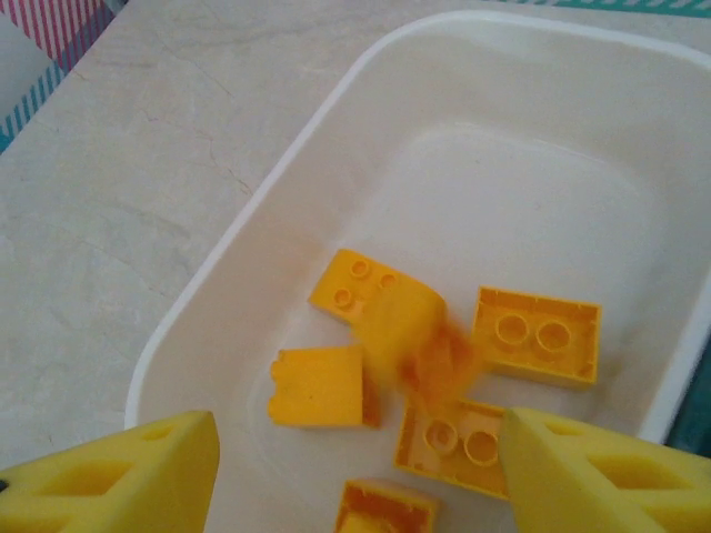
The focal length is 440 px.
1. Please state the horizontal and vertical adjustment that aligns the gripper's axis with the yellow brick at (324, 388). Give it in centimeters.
Left 1.2 cm / down 5.1 cm.
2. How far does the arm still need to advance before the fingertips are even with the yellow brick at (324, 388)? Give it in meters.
0.071 m.
